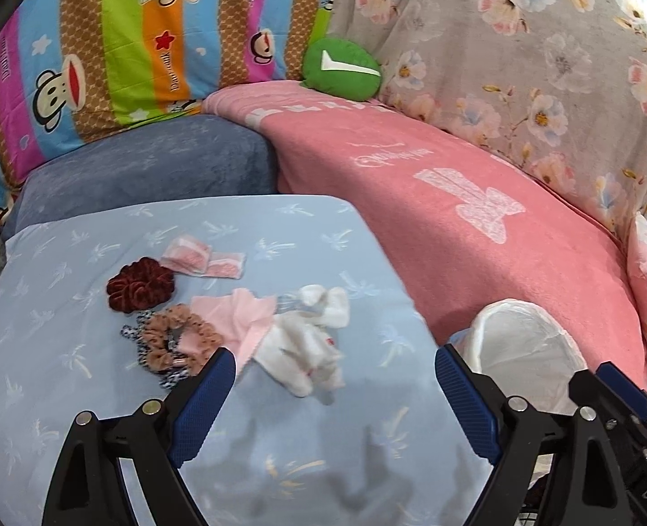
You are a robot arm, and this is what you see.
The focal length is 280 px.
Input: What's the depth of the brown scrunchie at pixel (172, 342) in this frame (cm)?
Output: 21.3
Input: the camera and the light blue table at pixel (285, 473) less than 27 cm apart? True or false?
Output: true
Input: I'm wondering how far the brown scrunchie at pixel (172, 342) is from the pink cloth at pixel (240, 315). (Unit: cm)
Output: 6.9
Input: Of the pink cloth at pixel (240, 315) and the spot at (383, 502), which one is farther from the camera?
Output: pink cloth at pixel (240, 315)
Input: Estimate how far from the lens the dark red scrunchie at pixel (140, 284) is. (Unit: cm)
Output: 24.2
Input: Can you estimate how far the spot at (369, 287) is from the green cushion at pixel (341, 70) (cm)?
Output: 104.7
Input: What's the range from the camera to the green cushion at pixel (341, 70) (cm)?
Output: 95.8
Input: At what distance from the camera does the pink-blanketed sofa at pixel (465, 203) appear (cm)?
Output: 45.6
